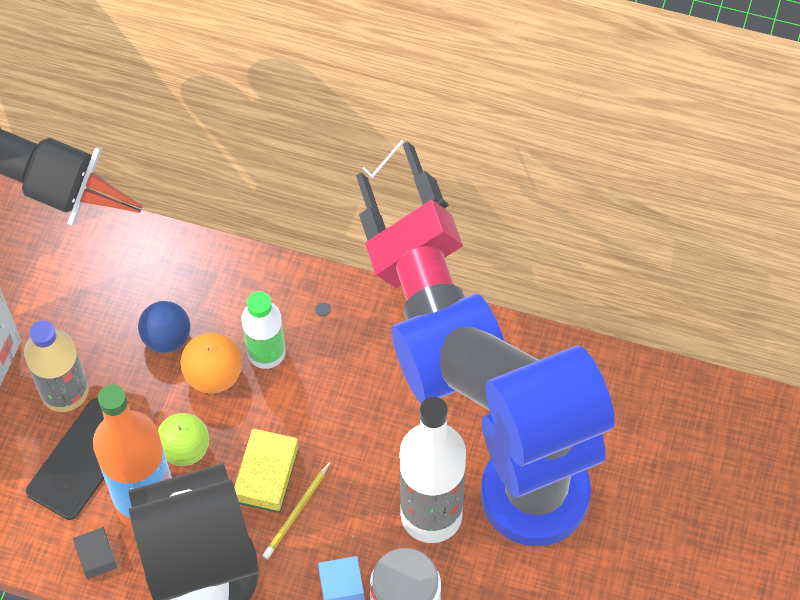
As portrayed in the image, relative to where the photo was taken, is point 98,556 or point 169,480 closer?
point 169,480

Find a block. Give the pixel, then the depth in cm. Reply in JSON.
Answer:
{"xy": [95, 553], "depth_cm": 222.3}

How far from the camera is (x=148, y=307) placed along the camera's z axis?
2.350m

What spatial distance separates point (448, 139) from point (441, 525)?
1.997ft

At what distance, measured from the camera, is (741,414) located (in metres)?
2.334

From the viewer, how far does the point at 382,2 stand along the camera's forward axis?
234.1 centimetres

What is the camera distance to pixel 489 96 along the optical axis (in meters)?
2.445

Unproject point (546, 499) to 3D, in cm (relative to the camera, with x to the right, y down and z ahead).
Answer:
(17.4, 23.7, 219.3)

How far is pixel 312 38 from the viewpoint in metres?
2.456

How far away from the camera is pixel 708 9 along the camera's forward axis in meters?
3.654

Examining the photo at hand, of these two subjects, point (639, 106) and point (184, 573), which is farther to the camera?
point (639, 106)

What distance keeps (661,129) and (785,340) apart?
1.688ft

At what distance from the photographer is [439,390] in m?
2.191

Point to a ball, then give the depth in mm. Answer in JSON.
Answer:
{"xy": [164, 326], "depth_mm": 2329}

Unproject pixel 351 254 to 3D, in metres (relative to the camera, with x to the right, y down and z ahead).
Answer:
(-0.077, -0.072, 2.935)

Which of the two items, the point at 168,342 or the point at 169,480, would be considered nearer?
the point at 169,480

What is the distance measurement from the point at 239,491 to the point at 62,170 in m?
0.443

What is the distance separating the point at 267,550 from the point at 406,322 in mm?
326

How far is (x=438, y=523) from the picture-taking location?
86.58 inches
